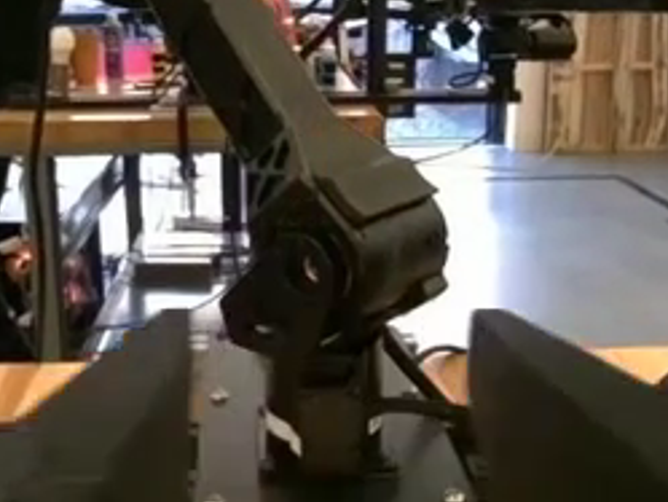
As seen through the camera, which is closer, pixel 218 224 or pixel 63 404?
pixel 63 404

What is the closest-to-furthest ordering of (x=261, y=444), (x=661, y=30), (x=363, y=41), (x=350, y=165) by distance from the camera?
(x=350, y=165) → (x=261, y=444) → (x=363, y=41) → (x=661, y=30)

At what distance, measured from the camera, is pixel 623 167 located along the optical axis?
4.689m

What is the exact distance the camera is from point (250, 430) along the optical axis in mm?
451

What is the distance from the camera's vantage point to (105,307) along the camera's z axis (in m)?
2.515

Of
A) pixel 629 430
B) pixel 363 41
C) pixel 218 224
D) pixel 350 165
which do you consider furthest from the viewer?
pixel 218 224

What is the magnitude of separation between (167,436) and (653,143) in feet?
17.031

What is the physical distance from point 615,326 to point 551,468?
2779mm

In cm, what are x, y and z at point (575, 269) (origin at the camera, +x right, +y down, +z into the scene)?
(85.6, 6.3, 320.6)

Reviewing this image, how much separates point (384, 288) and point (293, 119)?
84 mm

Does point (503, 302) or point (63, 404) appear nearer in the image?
point (63, 404)

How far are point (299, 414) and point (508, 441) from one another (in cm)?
31.6

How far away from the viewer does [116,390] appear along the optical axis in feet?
0.260

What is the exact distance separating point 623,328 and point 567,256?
25.99 inches

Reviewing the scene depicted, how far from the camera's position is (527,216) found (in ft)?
12.598

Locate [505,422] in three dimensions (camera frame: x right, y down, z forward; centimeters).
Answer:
(1.8, 1.8, 9.6)

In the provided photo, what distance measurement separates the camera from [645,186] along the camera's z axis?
4.279m

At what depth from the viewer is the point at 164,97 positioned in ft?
5.527

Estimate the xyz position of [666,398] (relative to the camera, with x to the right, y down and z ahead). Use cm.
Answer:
(3.0, 1.3, 8.2)

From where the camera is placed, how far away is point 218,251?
2.982 metres

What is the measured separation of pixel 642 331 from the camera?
2691mm

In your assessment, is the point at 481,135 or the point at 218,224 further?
the point at 481,135

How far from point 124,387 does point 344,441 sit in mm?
338
